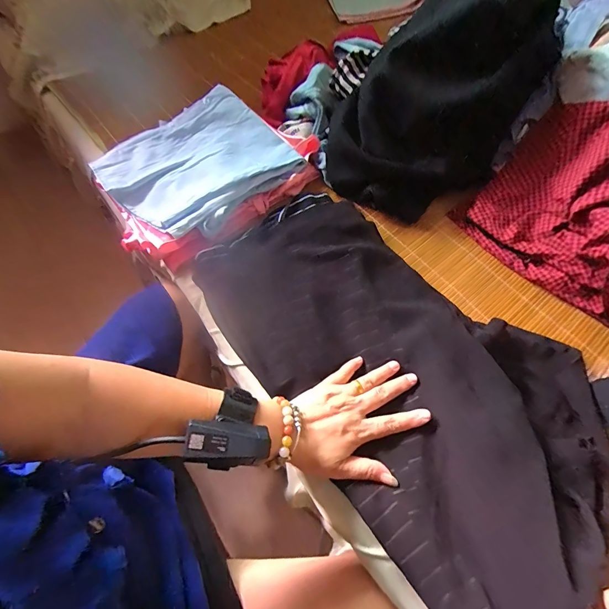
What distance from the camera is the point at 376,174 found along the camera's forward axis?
1.741ft

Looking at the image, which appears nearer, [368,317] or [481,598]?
[481,598]

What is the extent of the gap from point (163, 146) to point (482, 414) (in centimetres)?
59.8

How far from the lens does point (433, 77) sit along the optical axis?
0.476 m

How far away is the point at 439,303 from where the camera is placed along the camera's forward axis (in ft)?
1.513

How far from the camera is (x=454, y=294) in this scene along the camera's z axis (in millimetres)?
477

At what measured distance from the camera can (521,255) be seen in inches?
19.11

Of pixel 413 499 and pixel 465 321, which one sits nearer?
pixel 413 499

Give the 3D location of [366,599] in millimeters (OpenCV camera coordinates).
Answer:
(64, 308, 364)

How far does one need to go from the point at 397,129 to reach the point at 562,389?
402mm

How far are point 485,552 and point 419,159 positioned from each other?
0.484 metres

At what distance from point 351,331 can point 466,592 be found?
0.268 m

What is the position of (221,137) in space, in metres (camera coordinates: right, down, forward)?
(-0.136, -0.275, 0.575)

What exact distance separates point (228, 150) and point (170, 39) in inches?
17.21

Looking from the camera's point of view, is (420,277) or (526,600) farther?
(420,277)

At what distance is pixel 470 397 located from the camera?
1.238 ft

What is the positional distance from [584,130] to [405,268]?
0.967 ft

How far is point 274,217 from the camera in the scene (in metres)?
0.511

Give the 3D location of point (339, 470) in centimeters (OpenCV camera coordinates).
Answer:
(3.6, 16.8, 35.3)

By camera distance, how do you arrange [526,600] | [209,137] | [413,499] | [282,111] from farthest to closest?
[282,111] → [209,137] → [413,499] → [526,600]

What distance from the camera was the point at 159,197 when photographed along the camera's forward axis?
0.529 m

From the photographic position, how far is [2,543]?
177 mm

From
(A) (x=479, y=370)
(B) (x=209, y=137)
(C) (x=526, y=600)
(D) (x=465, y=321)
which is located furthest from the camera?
(B) (x=209, y=137)
